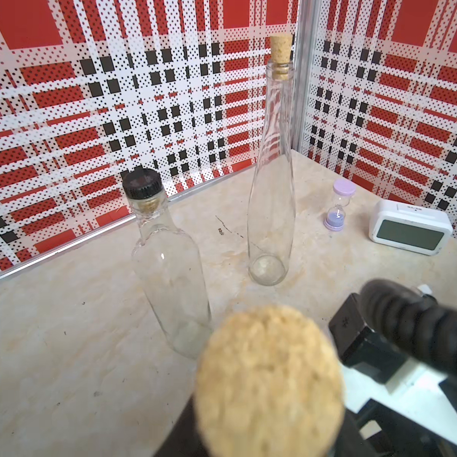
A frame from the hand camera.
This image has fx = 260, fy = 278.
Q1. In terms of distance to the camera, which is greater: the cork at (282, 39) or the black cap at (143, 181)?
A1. The cork

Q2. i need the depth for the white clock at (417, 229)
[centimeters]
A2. 48.7 cm

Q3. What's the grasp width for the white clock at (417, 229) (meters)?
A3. 0.083 m

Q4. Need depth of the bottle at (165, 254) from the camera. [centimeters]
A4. 24.5 cm

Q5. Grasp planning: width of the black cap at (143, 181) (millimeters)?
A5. 28 mm

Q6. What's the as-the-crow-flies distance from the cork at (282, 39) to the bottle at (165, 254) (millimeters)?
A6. 223 mm

